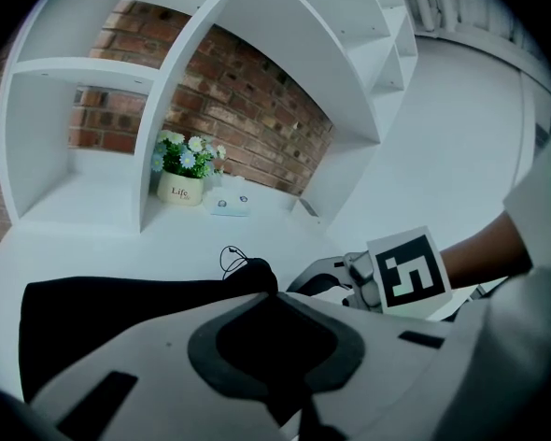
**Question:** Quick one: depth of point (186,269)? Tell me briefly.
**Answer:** 20.2 centimetres, roughly.

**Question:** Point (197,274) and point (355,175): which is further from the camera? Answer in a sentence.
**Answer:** Point (355,175) is further away.

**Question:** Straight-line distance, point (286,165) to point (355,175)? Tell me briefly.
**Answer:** 33.8 centimetres

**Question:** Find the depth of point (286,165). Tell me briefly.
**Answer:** Maybe 69.5 centimetres.

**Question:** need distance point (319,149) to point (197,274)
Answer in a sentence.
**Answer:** It's about 83.7 centimetres.

